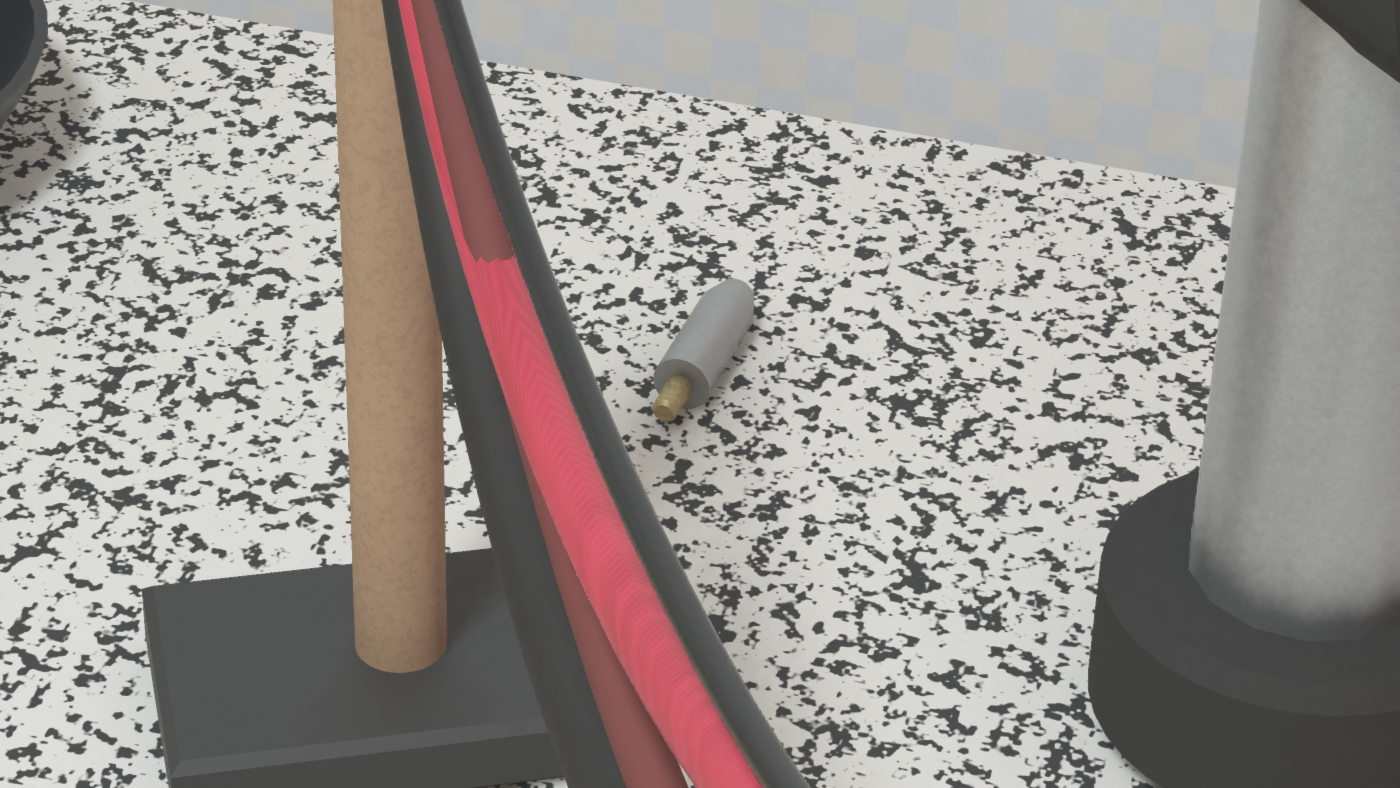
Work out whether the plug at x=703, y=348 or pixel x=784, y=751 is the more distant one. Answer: plug at x=703, y=348
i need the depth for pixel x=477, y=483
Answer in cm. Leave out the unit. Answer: 51.8
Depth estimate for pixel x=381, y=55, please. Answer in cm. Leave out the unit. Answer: 60.6
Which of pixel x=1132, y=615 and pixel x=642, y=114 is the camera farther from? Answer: pixel x=642, y=114
